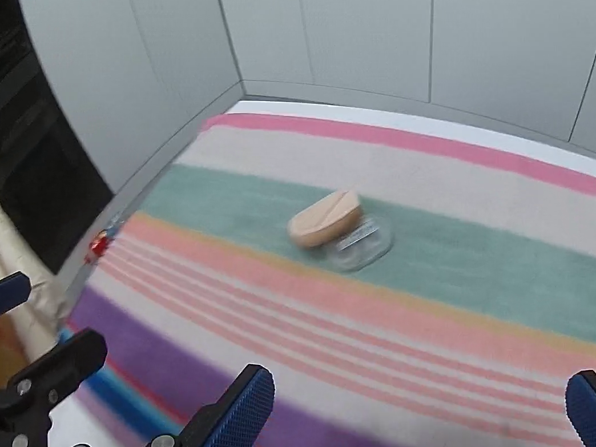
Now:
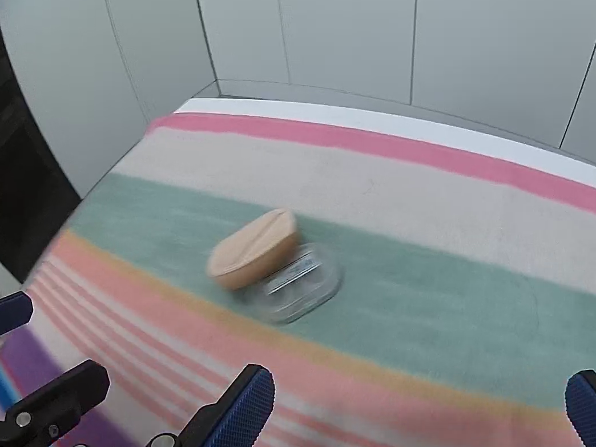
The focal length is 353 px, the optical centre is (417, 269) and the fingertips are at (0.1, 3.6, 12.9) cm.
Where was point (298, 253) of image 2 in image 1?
[361, 221]
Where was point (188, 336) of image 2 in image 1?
[271, 285]
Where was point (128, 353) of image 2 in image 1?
[213, 302]
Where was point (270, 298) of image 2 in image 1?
[340, 253]
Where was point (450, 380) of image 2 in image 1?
[474, 308]
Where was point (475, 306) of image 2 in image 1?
[492, 259]
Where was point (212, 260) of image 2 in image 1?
[293, 225]
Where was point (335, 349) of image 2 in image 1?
[389, 288]
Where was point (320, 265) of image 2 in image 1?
[378, 229]
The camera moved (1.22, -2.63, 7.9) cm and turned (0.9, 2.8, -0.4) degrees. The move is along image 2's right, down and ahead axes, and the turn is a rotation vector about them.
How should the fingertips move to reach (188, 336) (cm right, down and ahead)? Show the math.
Same point in image 1: (271, 285)
Lens distortion: too large to triangulate
Estimated depth ≈ 18.7 cm
Right of the camera ≈ -14.6 cm
Down from the camera ≈ 4.3 cm
Offset = (right, down, depth) − fingertips = (-14.6, 4.3, 18.7) − (0.1, 3.6, 12.9) = (-14.7, 0.7, 5.8) cm
Between the fingers? no
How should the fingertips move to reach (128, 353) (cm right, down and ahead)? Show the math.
Same point in image 1: (213, 302)
Lens distortion: too large to triangulate
Estimated depth ≈ 17.4 cm
Right of the camera ≈ -19.7 cm
Down from the camera ≈ 5.7 cm
Offset = (right, down, depth) − fingertips = (-19.7, 5.7, 17.4) − (0.1, 3.6, 12.9) = (-19.8, 2.1, 4.5) cm
Between the fingers? no
